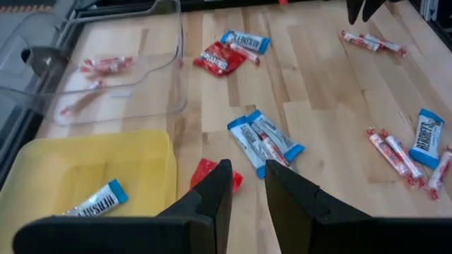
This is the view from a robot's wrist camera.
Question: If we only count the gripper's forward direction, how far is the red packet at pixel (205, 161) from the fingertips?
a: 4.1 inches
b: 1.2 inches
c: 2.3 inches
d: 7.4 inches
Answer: d

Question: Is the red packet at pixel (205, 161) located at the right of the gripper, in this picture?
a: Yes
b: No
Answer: b

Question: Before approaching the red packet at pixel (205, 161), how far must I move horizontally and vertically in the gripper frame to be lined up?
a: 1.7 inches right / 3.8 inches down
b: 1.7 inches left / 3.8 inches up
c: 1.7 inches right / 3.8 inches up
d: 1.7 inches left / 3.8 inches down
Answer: d

